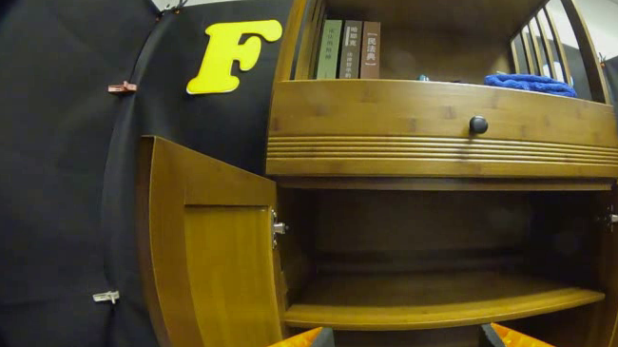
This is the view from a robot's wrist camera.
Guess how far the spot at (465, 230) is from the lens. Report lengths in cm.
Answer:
69.5 cm
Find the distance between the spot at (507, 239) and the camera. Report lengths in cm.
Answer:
66.8 cm
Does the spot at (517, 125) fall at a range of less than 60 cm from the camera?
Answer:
yep
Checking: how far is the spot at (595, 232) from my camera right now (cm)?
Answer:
34.8 cm
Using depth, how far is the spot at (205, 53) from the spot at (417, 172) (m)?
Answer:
0.929 m
